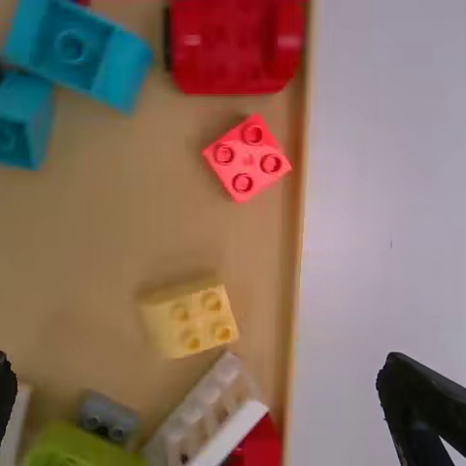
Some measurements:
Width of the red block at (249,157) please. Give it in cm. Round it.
3 cm
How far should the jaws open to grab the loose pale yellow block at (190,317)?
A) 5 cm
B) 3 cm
A
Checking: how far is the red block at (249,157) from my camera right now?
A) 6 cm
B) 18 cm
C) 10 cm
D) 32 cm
B
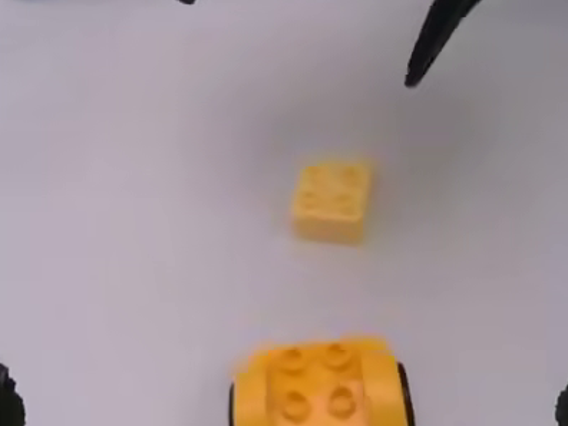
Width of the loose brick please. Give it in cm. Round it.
3 cm
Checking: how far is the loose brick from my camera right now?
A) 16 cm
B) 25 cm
B
